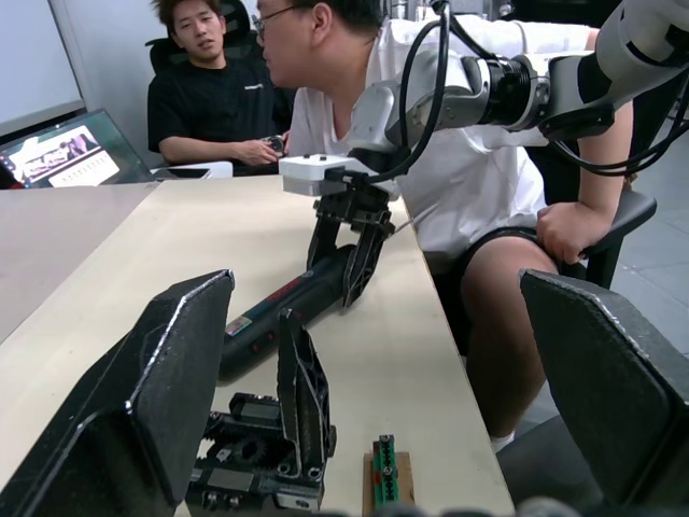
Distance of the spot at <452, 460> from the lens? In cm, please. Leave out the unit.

25

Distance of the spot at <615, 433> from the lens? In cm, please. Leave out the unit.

7

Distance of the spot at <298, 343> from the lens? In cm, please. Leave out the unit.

16

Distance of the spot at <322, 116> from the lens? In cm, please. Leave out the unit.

82

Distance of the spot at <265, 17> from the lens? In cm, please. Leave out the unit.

74

